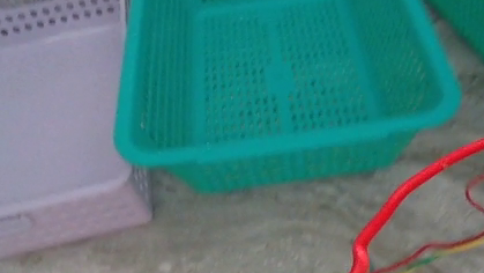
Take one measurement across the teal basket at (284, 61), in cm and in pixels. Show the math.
True span ≈ 26.3 cm
Edges: (123, 65), (430, 23)
Span in the image = √((430 - 123)² + (65 - 23)²) = 310 px
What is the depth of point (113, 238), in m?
0.41
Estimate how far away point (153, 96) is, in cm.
40.1
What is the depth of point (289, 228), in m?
0.41
